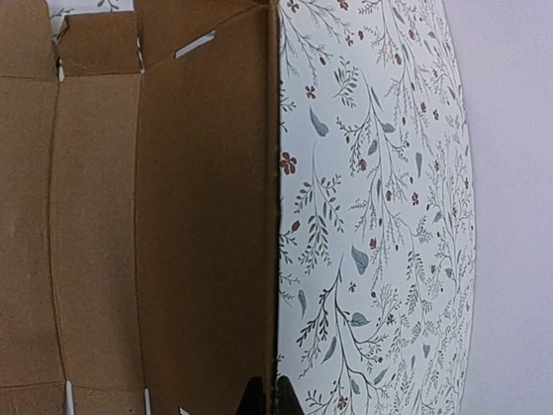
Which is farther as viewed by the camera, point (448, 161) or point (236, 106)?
point (448, 161)

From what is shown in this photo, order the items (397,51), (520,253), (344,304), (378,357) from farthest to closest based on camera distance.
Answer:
1. (520,253)
2. (397,51)
3. (378,357)
4. (344,304)

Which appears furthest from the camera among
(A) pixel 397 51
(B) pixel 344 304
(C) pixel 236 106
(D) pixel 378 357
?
(A) pixel 397 51

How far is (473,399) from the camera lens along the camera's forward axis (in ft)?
1.76

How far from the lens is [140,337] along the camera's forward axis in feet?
0.58

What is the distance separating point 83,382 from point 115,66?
18.4 centimetres

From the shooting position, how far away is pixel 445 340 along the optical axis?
0.46 metres

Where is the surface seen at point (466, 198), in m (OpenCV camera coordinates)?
(0.314, -0.016, 0.499)

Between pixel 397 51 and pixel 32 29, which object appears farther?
pixel 397 51

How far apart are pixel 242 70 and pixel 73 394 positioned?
197 mm

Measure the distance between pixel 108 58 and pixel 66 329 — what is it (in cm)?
15.4

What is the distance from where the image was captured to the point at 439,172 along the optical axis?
0.43 meters

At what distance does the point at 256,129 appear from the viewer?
0.12m

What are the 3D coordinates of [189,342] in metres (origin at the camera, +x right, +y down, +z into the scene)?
(-0.040, 0.063, 0.145)

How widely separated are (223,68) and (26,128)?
0.368 ft

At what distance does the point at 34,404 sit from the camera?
13.5 cm

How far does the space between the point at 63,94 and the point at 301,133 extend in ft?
0.58

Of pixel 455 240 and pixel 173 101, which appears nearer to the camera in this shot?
pixel 173 101

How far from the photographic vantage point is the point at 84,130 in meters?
0.16

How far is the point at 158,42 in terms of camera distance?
0.518 feet

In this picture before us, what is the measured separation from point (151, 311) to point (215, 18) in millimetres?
148

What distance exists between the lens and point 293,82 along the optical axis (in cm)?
26.2

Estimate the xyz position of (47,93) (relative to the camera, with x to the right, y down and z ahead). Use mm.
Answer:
(-124, -63, 148)
